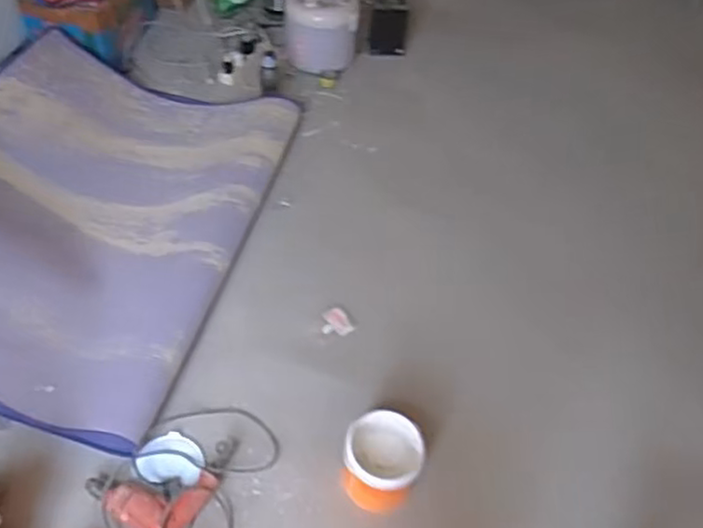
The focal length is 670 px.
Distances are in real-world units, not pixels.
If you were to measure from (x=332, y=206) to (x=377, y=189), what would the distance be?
0.189 metres

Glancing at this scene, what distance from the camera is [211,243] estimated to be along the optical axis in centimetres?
179.4

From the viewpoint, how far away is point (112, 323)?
157.5 centimetres

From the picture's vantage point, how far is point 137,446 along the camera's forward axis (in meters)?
1.425

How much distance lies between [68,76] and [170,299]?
87.4 centimetres

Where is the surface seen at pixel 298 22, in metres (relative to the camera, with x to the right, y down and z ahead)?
(-0.181, -0.820, 2.248)

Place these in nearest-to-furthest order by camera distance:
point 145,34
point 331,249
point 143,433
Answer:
point 143,433
point 331,249
point 145,34

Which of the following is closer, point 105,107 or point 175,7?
point 105,107

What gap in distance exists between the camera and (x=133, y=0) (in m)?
2.309

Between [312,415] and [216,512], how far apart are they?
296 millimetres

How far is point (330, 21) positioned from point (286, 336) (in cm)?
112.6

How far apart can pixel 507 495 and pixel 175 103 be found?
5.012 ft

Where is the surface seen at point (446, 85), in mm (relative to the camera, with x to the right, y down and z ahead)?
(360, -676, 2536)

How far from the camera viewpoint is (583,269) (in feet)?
6.936

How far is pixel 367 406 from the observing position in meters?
1.545

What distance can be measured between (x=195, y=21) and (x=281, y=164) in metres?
0.838

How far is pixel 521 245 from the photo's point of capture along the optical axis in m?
2.295

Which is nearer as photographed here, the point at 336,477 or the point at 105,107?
the point at 336,477

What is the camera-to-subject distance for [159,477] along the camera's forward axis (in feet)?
4.642

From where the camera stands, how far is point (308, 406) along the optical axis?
1566 millimetres

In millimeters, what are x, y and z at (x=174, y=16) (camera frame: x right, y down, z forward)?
(-662, -924, 2445)

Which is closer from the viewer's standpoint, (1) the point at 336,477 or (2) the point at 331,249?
(1) the point at 336,477

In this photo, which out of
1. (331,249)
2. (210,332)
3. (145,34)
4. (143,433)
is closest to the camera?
(143,433)
